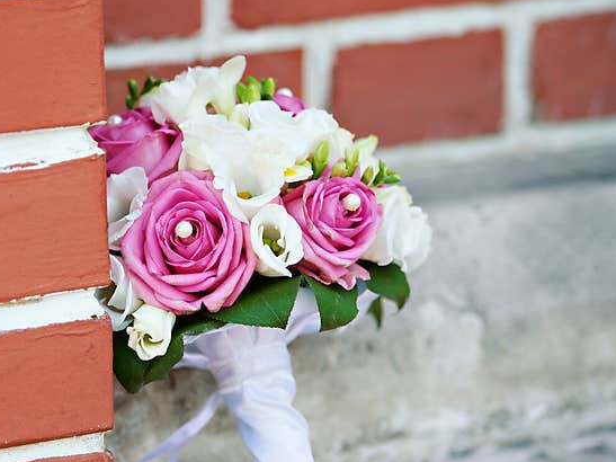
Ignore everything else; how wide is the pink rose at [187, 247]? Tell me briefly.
Just about 7.0 cm.

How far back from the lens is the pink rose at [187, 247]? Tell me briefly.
Looks like 111.1 cm.

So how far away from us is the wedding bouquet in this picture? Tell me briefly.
About 111.7 cm.

